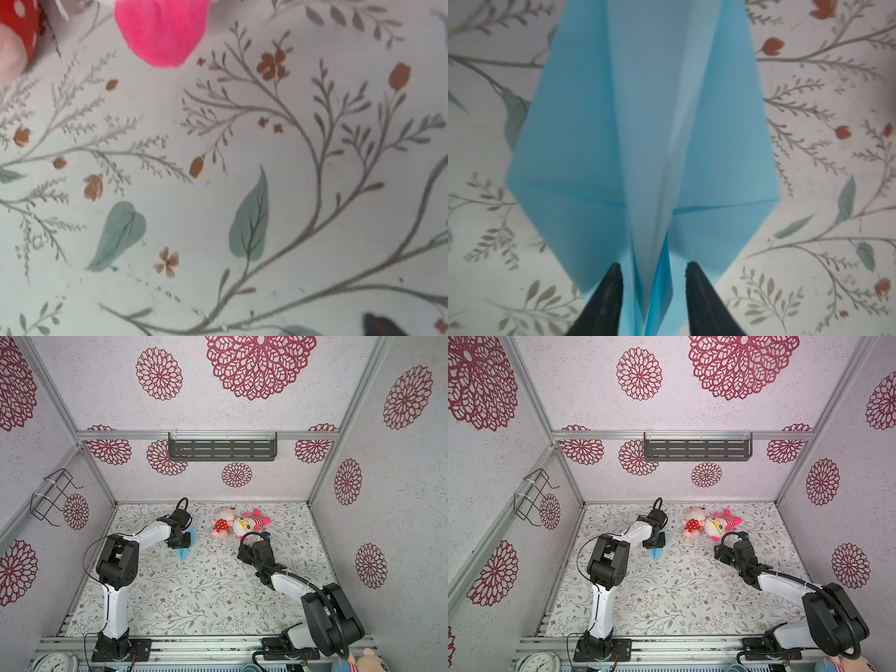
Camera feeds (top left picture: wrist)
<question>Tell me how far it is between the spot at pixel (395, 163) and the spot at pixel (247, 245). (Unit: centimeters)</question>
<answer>6.0 cm</answer>
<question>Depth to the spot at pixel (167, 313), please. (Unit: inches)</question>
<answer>7.6 in</answer>
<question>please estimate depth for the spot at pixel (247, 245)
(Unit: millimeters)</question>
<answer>186 mm</answer>
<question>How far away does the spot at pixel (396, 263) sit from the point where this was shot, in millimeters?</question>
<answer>169 mm</answer>
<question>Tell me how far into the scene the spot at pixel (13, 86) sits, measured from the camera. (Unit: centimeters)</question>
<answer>24.3 cm</answer>
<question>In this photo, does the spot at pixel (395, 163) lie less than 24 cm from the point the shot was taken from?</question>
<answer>yep</answer>
